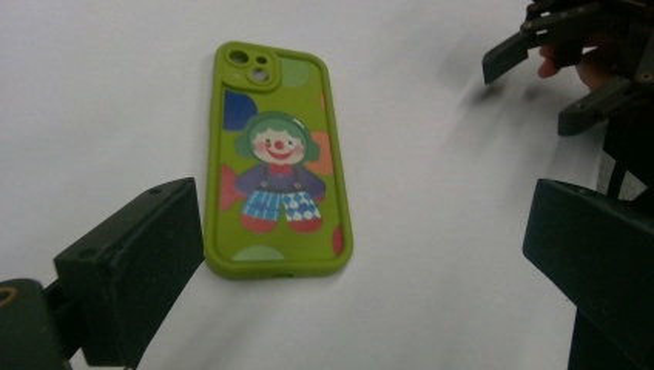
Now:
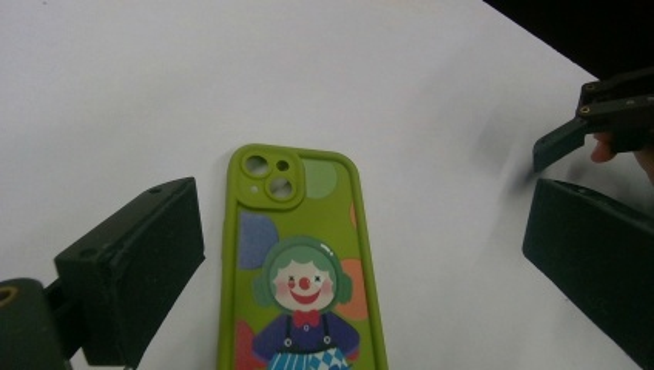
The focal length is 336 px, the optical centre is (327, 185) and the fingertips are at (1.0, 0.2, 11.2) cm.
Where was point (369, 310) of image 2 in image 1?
[334, 168]
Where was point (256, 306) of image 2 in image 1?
[238, 156]
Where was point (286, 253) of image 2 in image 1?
[263, 123]
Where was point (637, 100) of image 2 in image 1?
[570, 12]
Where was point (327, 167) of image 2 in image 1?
[301, 65]
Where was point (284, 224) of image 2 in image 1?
[262, 102]
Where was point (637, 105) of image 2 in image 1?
[570, 16]
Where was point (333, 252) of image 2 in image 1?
[305, 125]
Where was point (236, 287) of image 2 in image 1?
[221, 142]
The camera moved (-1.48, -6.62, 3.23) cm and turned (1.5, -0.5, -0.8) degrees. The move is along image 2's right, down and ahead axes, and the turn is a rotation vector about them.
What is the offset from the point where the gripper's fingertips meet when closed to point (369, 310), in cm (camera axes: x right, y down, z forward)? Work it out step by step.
In image 1: (334, 168)
Lens distortion: small
Without the rotation = (334, 168) rotated by (-1.5, 0.5, 0.8) degrees = (337, 177)
Parallax in y = 177 - 310 = -133 px
Pixels from centre = 177 - 185 = -8 px
Depth = (focal length × move down - pixels from centre × move ahead) / parallax = (336 × (-6.62) - (-8) × 3.23) / (-133) = (-2224.32 - (-25.84)) / (-133) = -2198.48 / (-133) = 16.5 cm
Right of the camera = (x - centre x) × depth / focal length = (369 - 327) × 16.5 / 336 = 2.1 cm
Down from the camera = (y - centre y) × depth / focal length = (310 - 185) × 16.5 / 336 = 6.1 cm
From the fingertips = (right, down, depth) - fingertips = (2.1, 6.1, 16.5) - (1.0, 0.2, 11.2) = (1.1, 5.9, 5.3) cm
If I closed now, would that point be between the fingertips? no
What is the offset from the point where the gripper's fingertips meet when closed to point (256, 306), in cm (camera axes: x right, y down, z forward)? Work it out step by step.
In image 1: (238, 156)
Lens distortion: small
Without the rotation = (238, 156) rotated by (-1.5, 0.5, 0.8) degrees = (242, 164)
Parallax in y = 164 - 306 = -142 px
Pixels from centre = 164 - 185 = -21 px
Depth = (focal length × move down - pixels from centre × move ahead) / parallax = (336 × (-6.62) - (-21) × 3.23) / (-142) = (-2224.32 - (-67.83)) / (-142) = -2156.49 / (-142) = 15.2 cm
Right of the camera = (x - centre x) × depth / focal length = (256 - 327) × 15.2 / 336 = -3.2 cm
Down from the camera = (y - centre y) × depth / focal length = (306 - 185) × 15.2 / 336 = 5.5 cm
From the fingertips = (right, down, depth) - fingertips = (-3.2, 5.5, 15.2) - (1.0, 0.2, 11.2) = (-4.2, 5.3, 4.0) cm
If I closed now, would that point be between the fingertips? no
